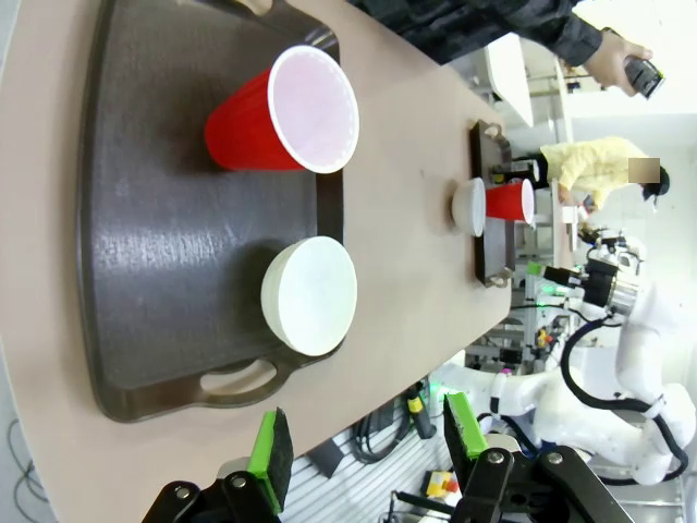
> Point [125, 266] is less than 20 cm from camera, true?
No
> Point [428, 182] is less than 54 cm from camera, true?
No
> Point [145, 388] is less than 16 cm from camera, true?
No
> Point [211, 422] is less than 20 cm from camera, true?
No
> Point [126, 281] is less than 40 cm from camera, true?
Yes
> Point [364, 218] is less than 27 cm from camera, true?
No
